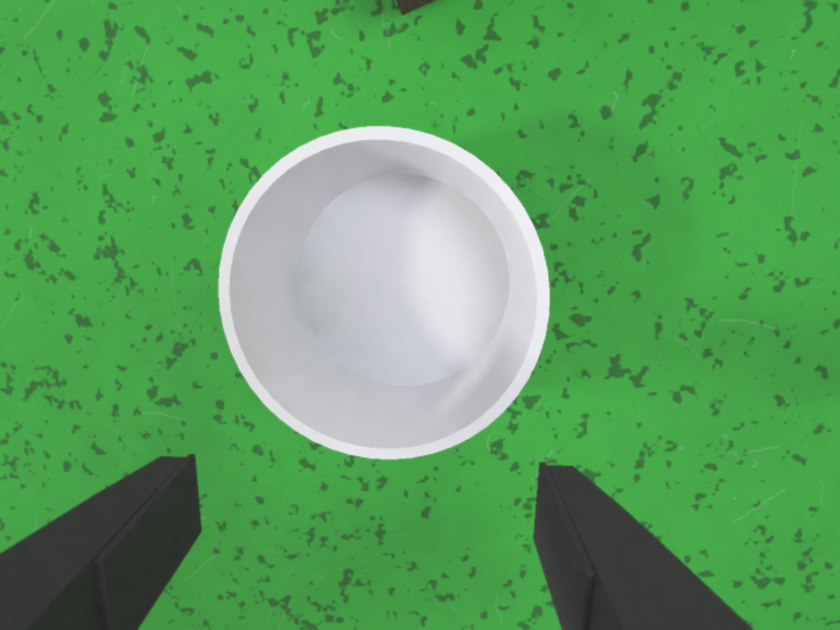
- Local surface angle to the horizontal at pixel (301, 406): 85°
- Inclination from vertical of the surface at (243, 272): 5°
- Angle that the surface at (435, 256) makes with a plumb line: 90°
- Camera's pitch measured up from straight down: 12°
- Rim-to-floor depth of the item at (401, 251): 4 cm
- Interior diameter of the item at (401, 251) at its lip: 7 cm
